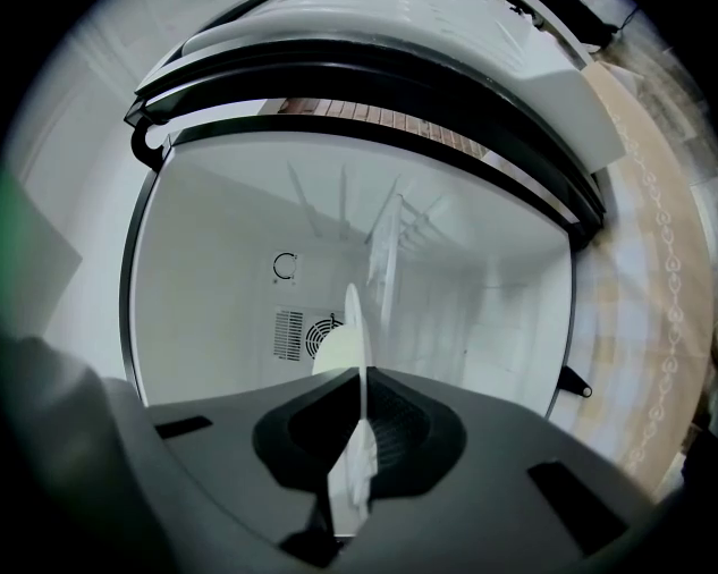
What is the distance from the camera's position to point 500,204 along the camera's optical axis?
112mm

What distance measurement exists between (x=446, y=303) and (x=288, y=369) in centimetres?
30.9

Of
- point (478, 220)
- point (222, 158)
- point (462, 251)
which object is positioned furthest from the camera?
point (462, 251)

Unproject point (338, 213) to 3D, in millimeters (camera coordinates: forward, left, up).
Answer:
(174, 22, 78)

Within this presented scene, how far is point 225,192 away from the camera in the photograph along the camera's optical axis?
0.416 feet

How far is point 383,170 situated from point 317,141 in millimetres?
49

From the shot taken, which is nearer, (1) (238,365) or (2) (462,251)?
(2) (462,251)

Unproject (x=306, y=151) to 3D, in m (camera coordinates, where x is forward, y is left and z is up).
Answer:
(0.091, 0.034, 0.087)

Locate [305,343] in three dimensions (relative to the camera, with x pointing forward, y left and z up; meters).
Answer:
(0.278, 0.091, -0.096)

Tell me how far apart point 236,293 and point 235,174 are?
20.4cm

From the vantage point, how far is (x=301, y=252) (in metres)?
0.279

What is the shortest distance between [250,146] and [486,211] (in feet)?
0.633

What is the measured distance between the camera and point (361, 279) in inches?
11.40

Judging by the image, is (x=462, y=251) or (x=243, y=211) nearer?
(x=243, y=211)

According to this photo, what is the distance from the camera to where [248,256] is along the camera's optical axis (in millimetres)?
258

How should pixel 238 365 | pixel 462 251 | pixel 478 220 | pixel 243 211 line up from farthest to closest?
pixel 238 365 > pixel 462 251 > pixel 243 211 > pixel 478 220

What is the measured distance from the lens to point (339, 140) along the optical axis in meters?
0.087

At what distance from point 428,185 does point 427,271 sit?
0.652ft

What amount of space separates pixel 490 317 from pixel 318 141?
0.328 meters

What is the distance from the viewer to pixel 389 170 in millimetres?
105

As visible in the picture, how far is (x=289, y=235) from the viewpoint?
25.4 centimetres

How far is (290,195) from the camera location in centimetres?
14.2

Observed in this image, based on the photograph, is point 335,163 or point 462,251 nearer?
point 335,163
